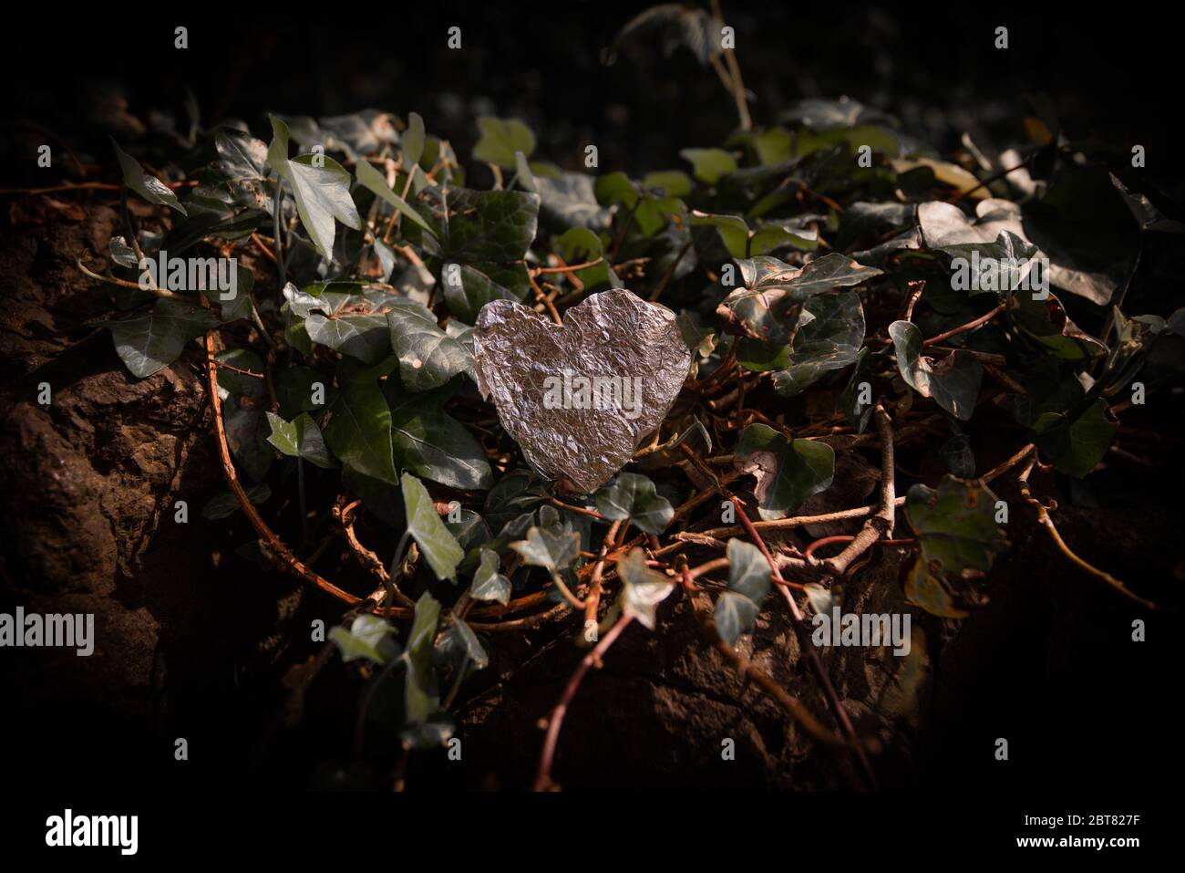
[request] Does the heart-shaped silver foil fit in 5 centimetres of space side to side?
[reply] no
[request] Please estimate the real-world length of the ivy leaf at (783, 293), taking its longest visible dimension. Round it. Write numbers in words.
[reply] six centimetres
